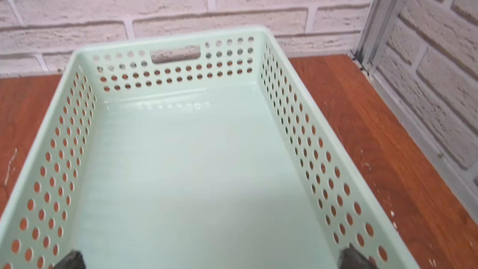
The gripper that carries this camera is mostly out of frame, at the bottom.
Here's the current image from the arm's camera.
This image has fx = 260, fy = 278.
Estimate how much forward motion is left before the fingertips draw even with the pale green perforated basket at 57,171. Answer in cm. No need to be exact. 14
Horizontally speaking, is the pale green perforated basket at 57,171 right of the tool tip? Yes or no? no
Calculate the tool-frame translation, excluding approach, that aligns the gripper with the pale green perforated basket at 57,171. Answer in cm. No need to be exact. left 16, down 7
